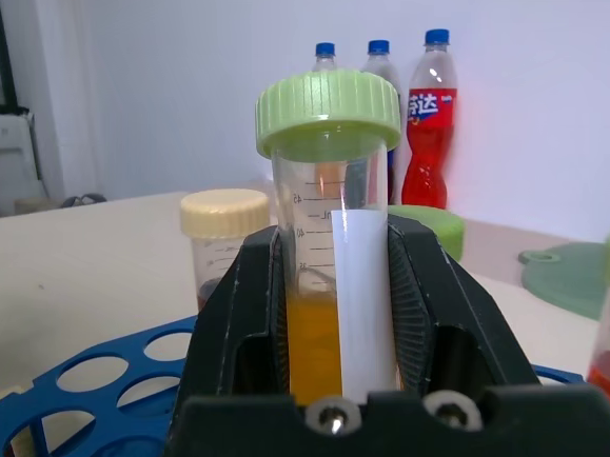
Question: Is point [187, 200] nearer to the camera than point [419, 385], or the other way round? Format: JSON
Answer: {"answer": "point [419, 385]"}

Question: Give me the range from the camera to point [113, 342]. Measure in metres. Format: JSON
Answer: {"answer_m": 0.182}

Question: Who's farther from the camera here, point [468, 194] or point [54, 386]? Format: JSON
Answer: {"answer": "point [468, 194]"}

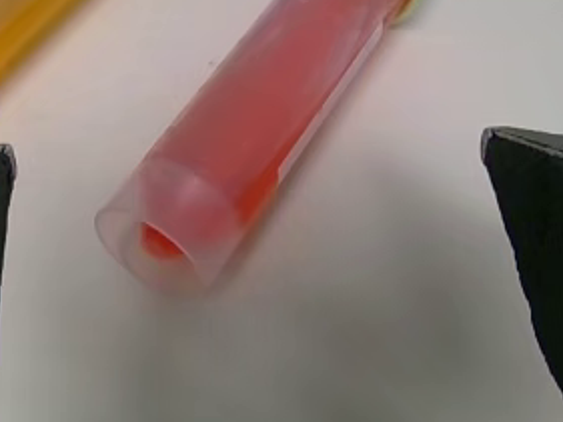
Question: Is point [513, 221] nearer to the camera than point [345, 279], or the other way round? Format: JSON
Answer: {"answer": "point [513, 221]"}

Question: Give me the range from the camera to point [235, 153]. Measure in metres. Format: JSON
Answer: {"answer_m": 0.163}

Question: Who's farther from the camera here, point [497, 191] or point [129, 59]? Format: JSON
Answer: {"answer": "point [129, 59]"}

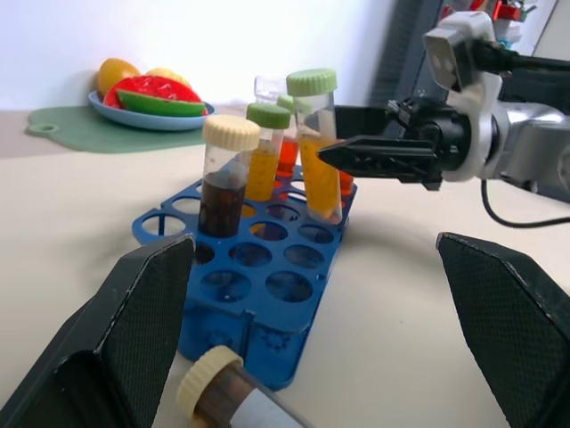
Question: Is point [113, 287] nearer to the camera than point [313, 353], or the other way round? Format: JSON
Answer: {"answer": "point [113, 287]"}

Question: Give me the range from the camera to point [224, 105]. Measure in metres. Format: JSON
Answer: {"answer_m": 0.807}

Question: Who's farther from the camera here, point [241, 374] or point [313, 392]? Format: JSON
Answer: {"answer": "point [313, 392]"}

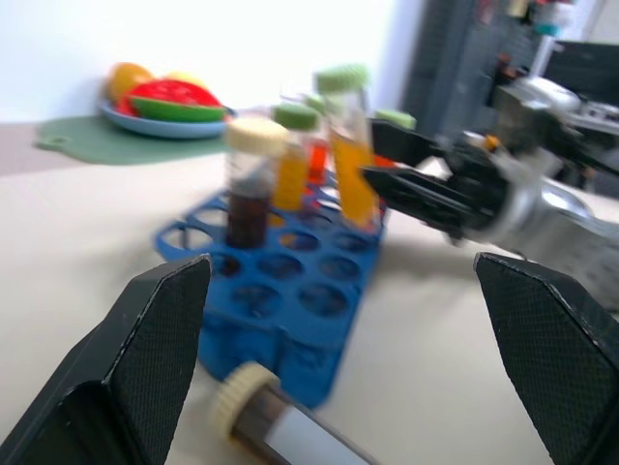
Question: Is point [551, 438] nearer to the camera than point [80, 275], or the other way round? Format: JSON
Answer: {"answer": "point [551, 438]"}

Question: Give me the range from the camera to point [498, 199]. Measure in metres. Format: JSON
Answer: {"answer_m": 0.268}

Question: Who's farther from the camera here, point [555, 287] or point [261, 228]? Format: JSON
Answer: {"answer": "point [261, 228]"}

